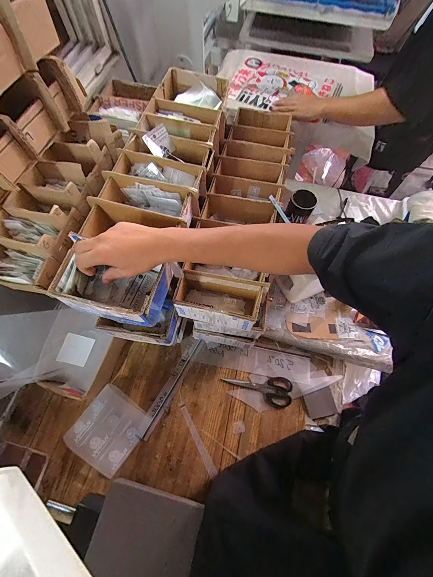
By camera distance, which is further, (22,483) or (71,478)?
(71,478)

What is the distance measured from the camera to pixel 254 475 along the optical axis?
20.97 inches

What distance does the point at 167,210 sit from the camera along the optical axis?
49.6 centimetres

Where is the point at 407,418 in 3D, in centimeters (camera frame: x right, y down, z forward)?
(20.0, 13.6, 25.0)

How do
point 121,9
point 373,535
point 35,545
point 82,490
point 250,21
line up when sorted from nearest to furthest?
point 35,545 < point 373,535 < point 82,490 < point 121,9 < point 250,21

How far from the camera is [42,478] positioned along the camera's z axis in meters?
0.538

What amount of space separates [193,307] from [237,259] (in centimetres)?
12.9

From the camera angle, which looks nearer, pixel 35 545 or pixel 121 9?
pixel 35 545

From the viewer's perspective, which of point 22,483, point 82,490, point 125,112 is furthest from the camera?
point 125,112

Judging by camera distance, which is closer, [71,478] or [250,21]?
[71,478]

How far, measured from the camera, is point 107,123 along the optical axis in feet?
1.608

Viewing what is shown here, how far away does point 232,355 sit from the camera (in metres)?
0.652

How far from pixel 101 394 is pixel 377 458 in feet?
1.832

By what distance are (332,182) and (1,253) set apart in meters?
2.144

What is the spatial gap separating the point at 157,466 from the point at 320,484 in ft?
1.204

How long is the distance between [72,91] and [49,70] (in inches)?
1.54

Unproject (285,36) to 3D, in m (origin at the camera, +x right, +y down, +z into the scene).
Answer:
(0.316, -1.159, 1.095)

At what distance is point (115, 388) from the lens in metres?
0.594

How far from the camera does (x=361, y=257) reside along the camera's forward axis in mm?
264

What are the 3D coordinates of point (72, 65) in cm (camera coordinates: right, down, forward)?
(-40.6, -63.1, 67.3)

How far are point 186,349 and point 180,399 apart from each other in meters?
0.125

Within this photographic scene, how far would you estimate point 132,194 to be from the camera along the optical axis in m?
0.461

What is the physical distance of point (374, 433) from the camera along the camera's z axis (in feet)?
0.984
